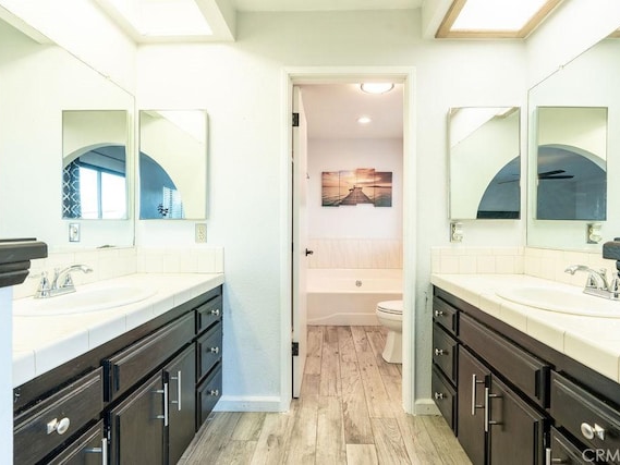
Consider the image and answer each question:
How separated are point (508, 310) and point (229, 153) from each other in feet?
5.49

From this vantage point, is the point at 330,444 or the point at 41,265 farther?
the point at 330,444

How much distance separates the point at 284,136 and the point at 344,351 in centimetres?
204

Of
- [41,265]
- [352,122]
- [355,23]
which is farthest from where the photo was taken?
[352,122]

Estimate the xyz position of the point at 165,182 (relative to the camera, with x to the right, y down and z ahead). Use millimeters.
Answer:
(-880, -305, 2020)

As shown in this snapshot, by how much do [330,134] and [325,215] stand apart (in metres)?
1.09

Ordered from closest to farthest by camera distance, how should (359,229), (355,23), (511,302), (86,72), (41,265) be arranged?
1. (511,302)
2. (41,265)
3. (86,72)
4. (355,23)
5. (359,229)

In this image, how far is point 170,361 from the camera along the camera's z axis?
1390 millimetres

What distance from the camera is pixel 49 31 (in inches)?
57.1

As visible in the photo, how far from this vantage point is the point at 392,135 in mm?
4388

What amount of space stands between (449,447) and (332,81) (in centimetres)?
217

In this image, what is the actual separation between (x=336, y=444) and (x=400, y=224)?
3283 mm

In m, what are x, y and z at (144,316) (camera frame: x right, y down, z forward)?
(-0.59, 0.30, 1.19)

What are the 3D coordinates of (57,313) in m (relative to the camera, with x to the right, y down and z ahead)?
(-0.78, 0.25, 1.04)

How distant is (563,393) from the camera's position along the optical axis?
2.84 feet

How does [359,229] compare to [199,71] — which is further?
[359,229]

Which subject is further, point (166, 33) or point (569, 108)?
point (166, 33)

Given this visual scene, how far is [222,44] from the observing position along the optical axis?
6.58ft

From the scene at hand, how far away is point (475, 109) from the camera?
6.34 feet

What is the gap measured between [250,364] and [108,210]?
1202mm

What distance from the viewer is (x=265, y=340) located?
203cm

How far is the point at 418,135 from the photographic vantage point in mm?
1963

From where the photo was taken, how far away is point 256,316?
2029mm
